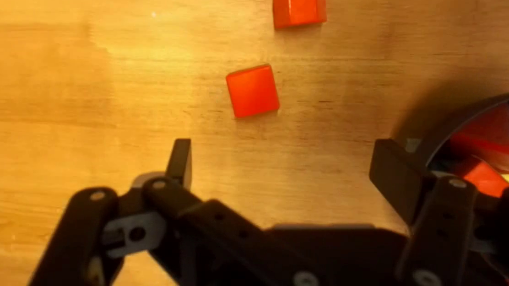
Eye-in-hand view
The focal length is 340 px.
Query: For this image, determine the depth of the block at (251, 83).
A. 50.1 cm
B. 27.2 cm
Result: B
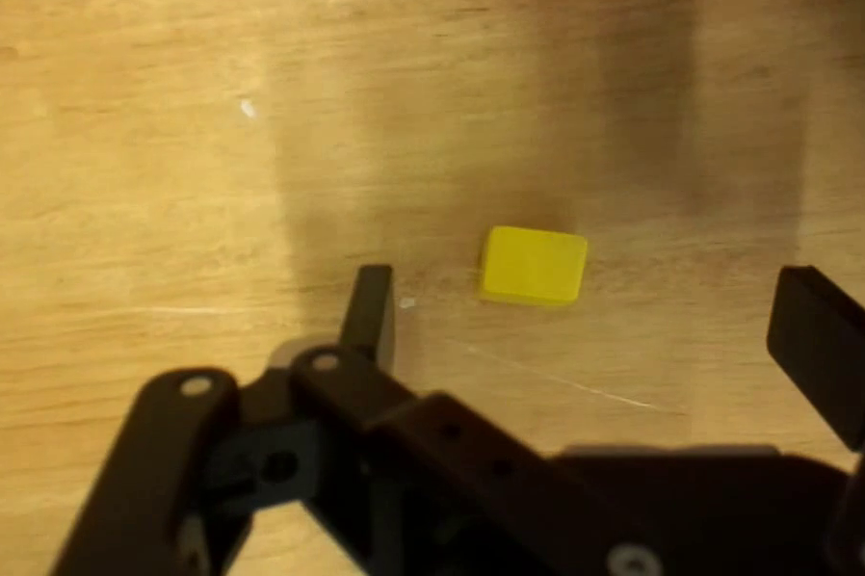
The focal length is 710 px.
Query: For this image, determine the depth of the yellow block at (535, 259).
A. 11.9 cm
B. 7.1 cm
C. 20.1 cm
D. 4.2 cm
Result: C
